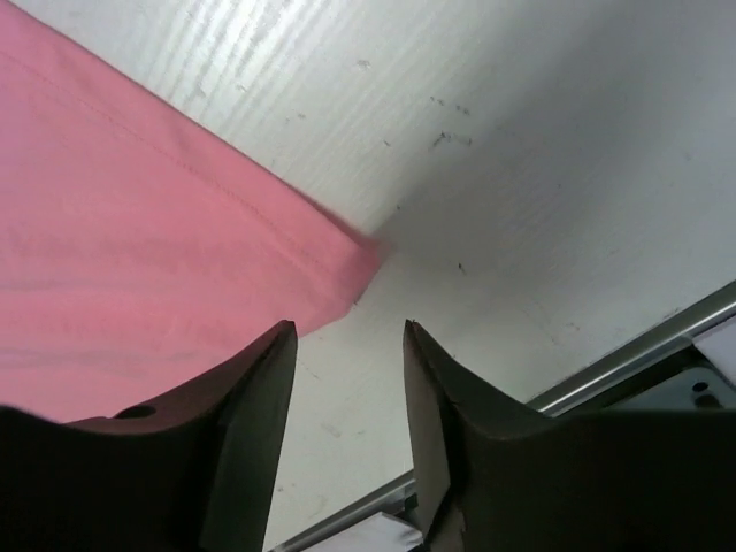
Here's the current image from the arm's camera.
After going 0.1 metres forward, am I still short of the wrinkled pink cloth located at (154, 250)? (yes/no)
no
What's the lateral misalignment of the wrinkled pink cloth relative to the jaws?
0.090 metres left
